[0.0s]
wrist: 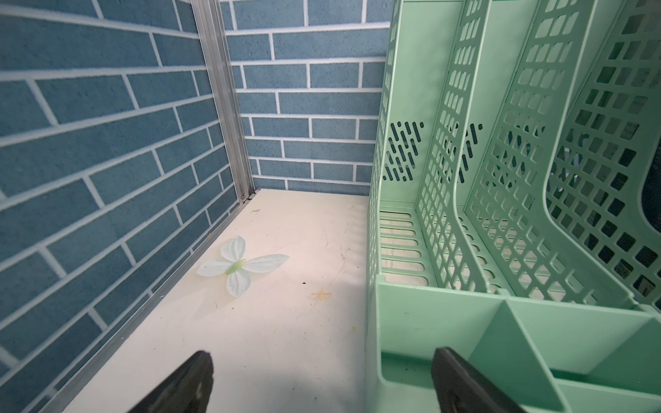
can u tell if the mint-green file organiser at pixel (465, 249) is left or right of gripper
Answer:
right
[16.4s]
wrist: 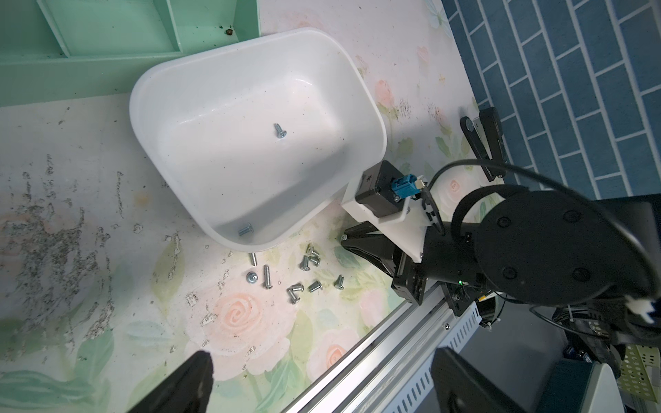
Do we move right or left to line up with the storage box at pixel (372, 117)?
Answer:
right
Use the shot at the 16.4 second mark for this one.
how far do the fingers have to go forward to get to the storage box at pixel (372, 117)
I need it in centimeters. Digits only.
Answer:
24.8
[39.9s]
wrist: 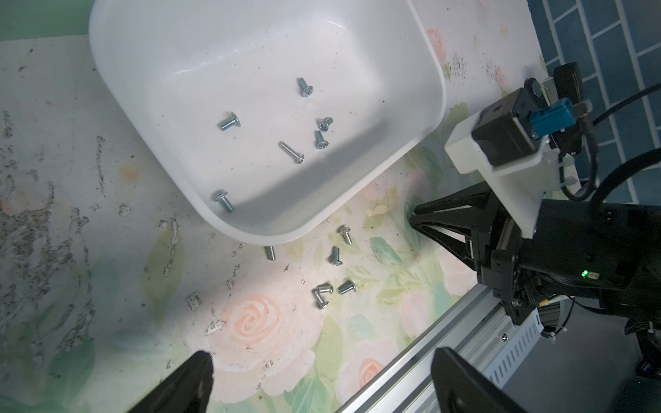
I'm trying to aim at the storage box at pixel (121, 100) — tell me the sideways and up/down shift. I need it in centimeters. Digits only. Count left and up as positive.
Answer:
(+10.1, +8.6)
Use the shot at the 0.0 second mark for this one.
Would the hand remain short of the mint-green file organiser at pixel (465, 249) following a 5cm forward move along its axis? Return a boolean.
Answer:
True
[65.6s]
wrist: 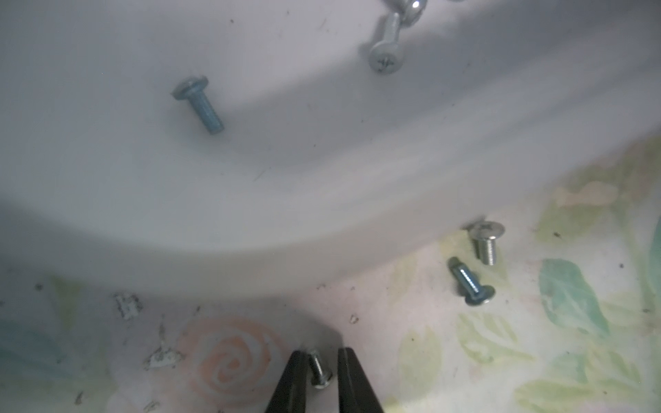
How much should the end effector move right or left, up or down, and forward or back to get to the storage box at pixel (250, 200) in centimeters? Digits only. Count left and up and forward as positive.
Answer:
(+2.8, +5.5, +1.8)
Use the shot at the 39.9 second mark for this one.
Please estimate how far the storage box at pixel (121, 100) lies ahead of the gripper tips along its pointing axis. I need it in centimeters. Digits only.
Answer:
6.6
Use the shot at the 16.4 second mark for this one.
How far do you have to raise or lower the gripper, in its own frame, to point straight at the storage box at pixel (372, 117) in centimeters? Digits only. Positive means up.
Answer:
+6.3
